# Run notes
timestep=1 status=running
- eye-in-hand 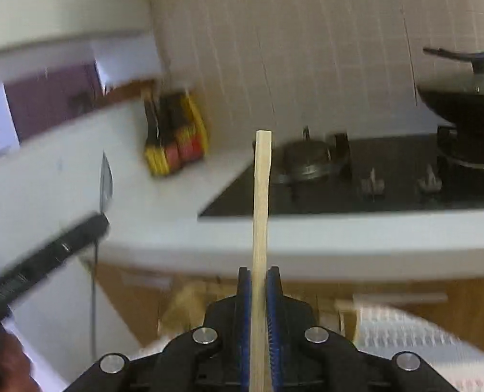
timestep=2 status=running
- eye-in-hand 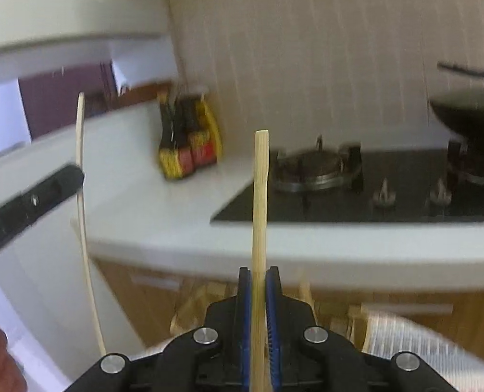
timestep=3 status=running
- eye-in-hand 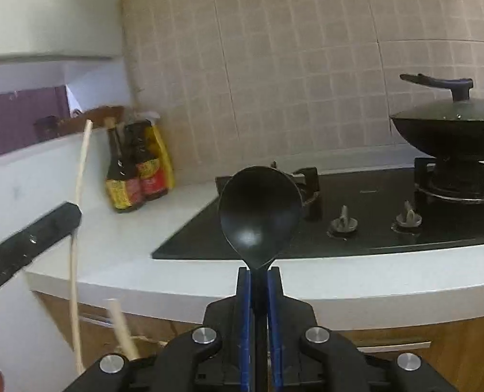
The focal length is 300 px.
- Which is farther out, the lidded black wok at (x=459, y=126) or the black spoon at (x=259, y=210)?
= lidded black wok
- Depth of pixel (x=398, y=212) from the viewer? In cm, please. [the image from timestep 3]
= 44.9
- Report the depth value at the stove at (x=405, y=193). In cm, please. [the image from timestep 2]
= 47.8
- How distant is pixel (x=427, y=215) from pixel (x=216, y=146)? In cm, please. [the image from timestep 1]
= 81.7
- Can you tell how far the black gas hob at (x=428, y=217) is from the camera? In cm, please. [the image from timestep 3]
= 40.5
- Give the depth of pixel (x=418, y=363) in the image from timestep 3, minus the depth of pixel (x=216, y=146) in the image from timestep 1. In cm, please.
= -100.8
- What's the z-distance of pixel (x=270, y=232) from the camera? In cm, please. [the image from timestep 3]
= 13.1
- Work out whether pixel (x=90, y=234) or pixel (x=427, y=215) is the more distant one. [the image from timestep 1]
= pixel (x=427, y=215)
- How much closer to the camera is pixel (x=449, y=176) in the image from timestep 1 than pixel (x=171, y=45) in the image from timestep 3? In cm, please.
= 43.9
